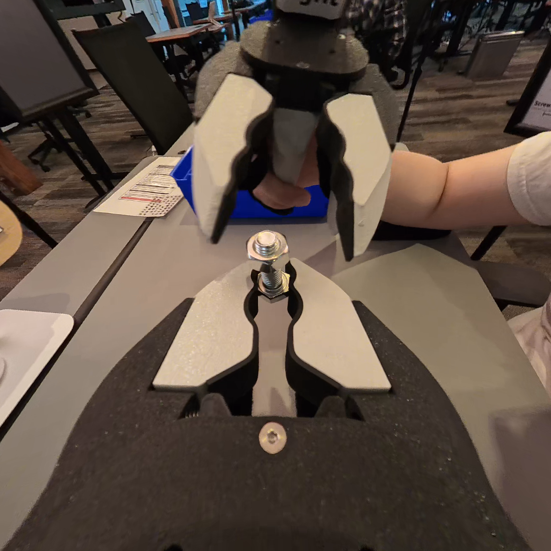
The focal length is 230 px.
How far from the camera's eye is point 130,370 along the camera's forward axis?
0.218 feet

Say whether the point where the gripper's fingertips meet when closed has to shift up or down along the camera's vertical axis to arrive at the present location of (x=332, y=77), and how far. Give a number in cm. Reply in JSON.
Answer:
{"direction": "up", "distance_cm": 9.8}

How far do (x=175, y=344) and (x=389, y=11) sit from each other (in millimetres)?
2340

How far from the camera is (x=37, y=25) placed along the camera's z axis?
574 millimetres

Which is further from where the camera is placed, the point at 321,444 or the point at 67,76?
the point at 67,76

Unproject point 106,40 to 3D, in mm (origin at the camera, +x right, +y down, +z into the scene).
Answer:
(-622, -868, 853)

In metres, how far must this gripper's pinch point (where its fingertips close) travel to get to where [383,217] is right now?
0.28

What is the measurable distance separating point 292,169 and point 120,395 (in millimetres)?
165

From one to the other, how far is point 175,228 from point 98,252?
0.488 feet

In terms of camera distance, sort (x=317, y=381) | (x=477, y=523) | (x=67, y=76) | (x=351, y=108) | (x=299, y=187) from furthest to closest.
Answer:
(x=67, y=76), (x=299, y=187), (x=351, y=108), (x=317, y=381), (x=477, y=523)

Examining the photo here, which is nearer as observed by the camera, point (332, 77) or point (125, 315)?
point (332, 77)

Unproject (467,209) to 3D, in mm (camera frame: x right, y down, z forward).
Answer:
(261, -90, 315)

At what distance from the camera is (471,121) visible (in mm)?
2259

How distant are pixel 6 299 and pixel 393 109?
0.59 metres

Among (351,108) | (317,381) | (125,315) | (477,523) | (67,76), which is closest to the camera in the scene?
(477,523)

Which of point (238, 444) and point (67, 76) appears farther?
point (67, 76)

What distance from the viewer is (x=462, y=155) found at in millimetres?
1883

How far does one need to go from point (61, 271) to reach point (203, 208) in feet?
1.61

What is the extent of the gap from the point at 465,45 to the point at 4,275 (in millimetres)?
6872

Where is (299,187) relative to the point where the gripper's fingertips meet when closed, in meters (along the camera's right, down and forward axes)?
(0.021, -0.063, 0.042)

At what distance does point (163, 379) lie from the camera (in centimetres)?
6.4

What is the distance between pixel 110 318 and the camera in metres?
0.35

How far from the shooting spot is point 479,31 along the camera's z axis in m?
3.84

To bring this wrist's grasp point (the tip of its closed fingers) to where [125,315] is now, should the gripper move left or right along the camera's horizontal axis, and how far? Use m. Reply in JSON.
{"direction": "left", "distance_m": 0.224}

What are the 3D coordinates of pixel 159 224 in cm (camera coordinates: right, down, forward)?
(-24.4, -10.6, 48.6)

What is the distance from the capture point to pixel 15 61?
55.4cm

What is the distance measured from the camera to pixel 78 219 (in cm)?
186.1
